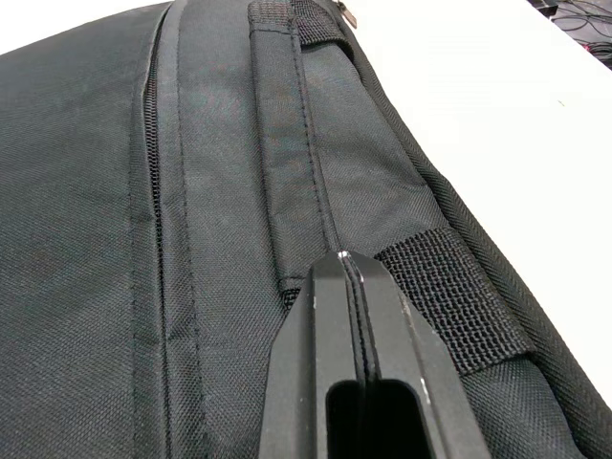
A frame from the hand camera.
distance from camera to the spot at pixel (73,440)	0.081 meters
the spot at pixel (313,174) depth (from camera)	0.115 meters
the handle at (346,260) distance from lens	0.088 meters
